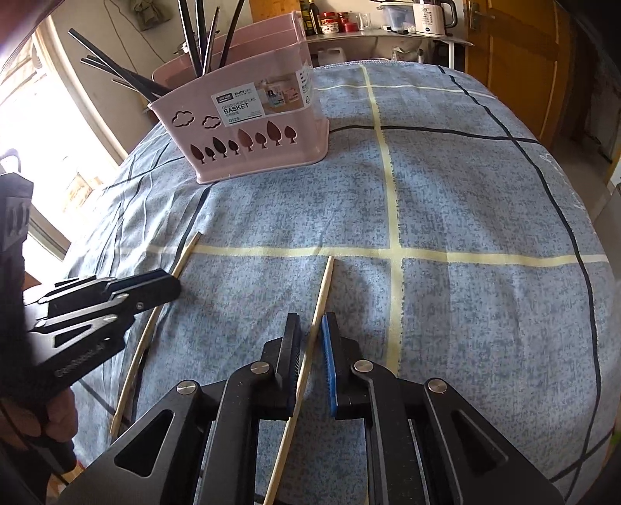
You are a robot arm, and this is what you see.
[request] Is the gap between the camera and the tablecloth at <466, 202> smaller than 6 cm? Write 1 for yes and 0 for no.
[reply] 0
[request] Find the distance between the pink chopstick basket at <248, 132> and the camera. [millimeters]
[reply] Relative to the camera, the pink chopstick basket at <248, 132> sits at a depth of 184 mm.
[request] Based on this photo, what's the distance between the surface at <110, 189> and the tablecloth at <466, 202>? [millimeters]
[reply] The real-world distance between the surface at <110, 189> and the tablecloth at <466, 202> is approximately 547 mm.
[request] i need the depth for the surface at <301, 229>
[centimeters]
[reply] The camera is separated from the surface at <301, 229> by 16.5 cm.
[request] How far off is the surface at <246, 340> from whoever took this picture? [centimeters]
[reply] The z-distance from the camera to the surface at <246, 340> is 13.2 cm.
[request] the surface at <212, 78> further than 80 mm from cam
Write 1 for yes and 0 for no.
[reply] 1
